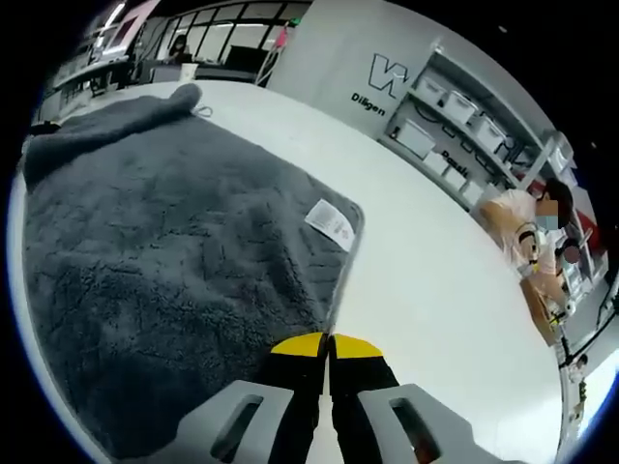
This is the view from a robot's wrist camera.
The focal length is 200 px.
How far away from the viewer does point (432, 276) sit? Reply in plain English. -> The camera sees point (432, 276) at a depth of 23.1 cm.
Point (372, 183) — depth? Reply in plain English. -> Along the camera's viewing axis, point (372, 183) is 36.0 cm out.
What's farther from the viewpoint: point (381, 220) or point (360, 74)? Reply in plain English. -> Measured from the camera, the farther of point (381, 220) and point (360, 74) is point (360, 74).
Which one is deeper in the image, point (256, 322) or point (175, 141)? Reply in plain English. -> Depth comparison of point (175, 141) and point (256, 322): the farther is point (175, 141).
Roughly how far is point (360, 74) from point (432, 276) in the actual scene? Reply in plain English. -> The 3D distance between point (360, 74) and point (432, 276) comes to 263.9 cm.
